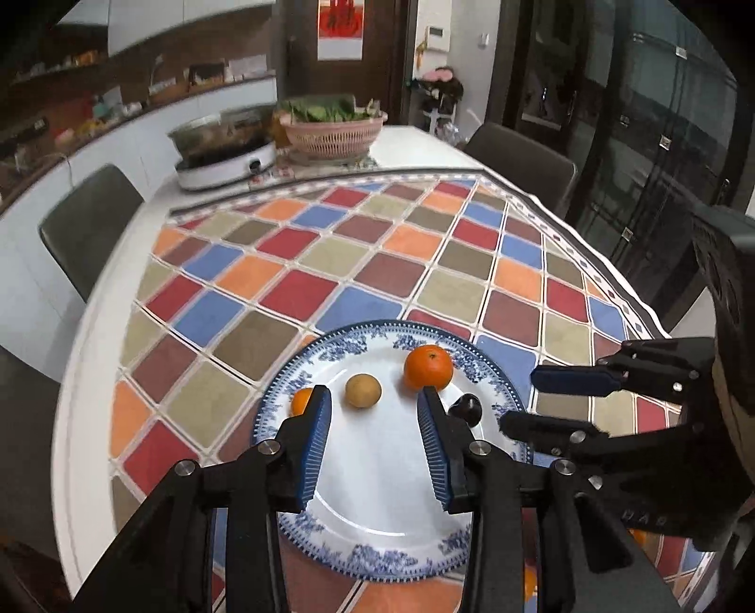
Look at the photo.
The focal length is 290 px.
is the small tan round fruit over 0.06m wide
No
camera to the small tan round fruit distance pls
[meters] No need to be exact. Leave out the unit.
0.22
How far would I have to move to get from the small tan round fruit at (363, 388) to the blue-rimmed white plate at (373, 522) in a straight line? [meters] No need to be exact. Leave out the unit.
0.10
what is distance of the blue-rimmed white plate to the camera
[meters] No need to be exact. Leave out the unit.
0.17
